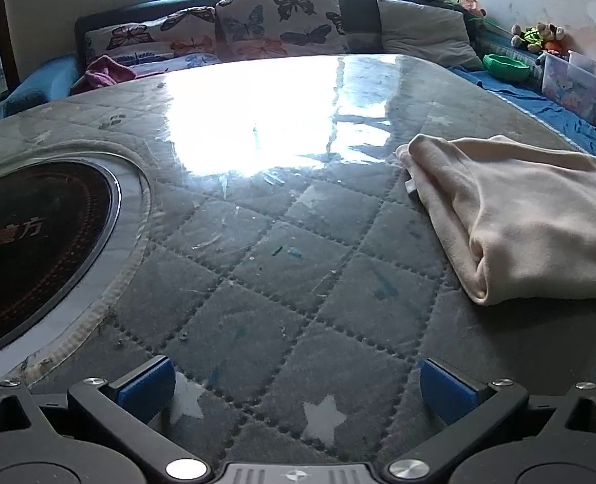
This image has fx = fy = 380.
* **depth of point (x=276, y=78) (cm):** 47.1
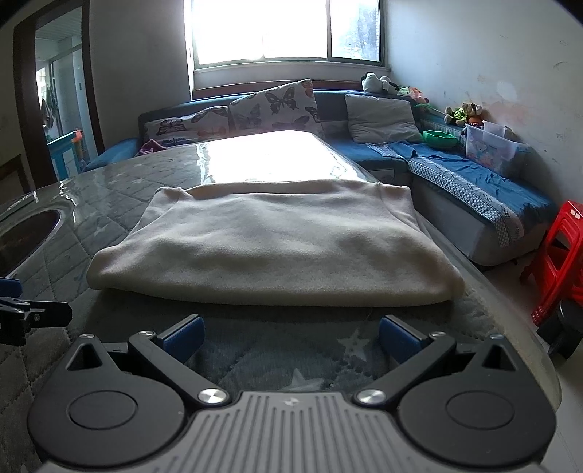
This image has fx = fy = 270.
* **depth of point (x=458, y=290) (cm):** 14.7
